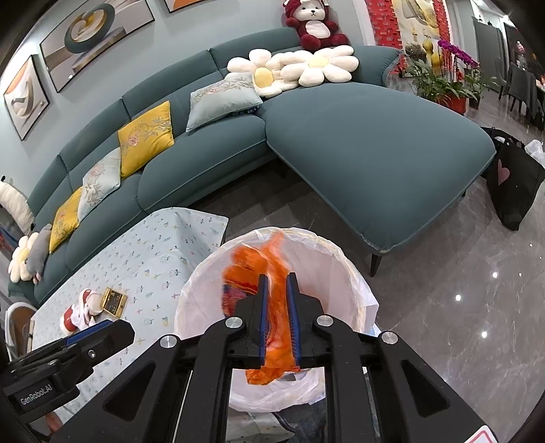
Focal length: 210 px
How far is the surface at 435,314 located from the surface at 298,303? A rough figure will do. Tell me briefly.
Straight line: 70 centimetres.
For this image, determine the depth of the surface at 260,202. A rough figure will do. Tell me briefly.
I'd say 109 centimetres.
How far does the camera sit from the surface at 367,344? A rough figure will do. Tell me briefly.
Roughly 7 centimetres from the viewpoint.
i need the depth for the surface at 380,344
A rough figure will do. Tell me briefly.
That's 6 centimetres.
Find which of the surface at 298,303 and the surface at 109,263 lies farther from the camera. Tell me briefly.
My answer is the surface at 109,263.
Please report the distance between the lens and the surface at 435,314. A rough figure will do. Tell me briefly.
The depth is 50 centimetres.
